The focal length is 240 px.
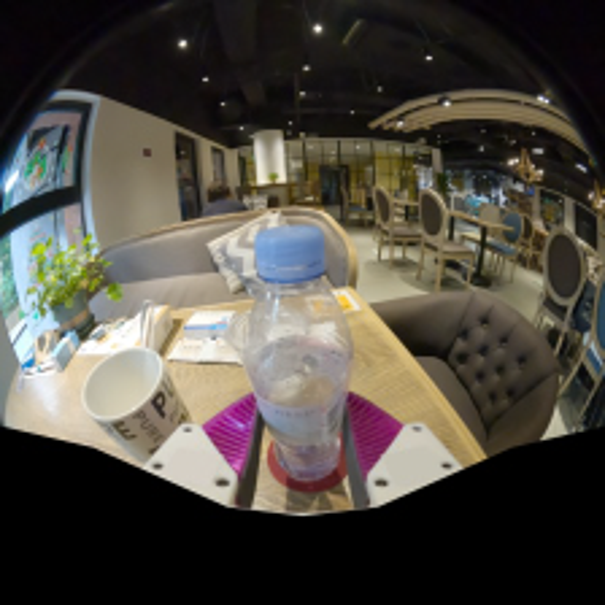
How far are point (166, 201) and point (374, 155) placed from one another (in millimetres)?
5256

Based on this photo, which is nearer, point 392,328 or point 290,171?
point 392,328

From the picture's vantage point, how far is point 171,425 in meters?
0.143

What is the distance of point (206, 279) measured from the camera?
4.020 ft

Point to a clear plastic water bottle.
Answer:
[298,338]

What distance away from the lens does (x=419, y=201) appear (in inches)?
77.86

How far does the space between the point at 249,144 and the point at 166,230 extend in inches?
205.73

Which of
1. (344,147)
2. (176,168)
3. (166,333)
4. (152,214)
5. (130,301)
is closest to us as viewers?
(166,333)

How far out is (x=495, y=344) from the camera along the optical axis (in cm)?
48.1

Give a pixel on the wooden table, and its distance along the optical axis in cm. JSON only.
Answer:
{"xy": [406, 365], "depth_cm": 32.1}

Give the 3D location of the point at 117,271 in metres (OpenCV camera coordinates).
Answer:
(-1.316, -0.210, 1.260)

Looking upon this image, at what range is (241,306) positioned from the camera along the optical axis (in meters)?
0.513

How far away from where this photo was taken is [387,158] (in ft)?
17.325

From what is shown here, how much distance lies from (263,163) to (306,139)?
1.593 metres

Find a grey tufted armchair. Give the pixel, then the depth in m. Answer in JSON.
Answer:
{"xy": [487, 347], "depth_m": 0.510}

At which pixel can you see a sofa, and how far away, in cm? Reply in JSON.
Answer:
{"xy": [190, 255], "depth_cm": 131.4}

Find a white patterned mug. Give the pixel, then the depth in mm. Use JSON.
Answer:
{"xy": [130, 398], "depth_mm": 167}

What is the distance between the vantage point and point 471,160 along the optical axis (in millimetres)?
4269

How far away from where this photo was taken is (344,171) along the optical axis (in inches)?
215.70

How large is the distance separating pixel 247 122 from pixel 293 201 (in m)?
2.136

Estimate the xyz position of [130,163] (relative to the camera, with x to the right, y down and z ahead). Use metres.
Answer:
(-1.817, -1.447, 1.602)

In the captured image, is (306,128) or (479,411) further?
(306,128)

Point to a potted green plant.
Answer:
[68,274]
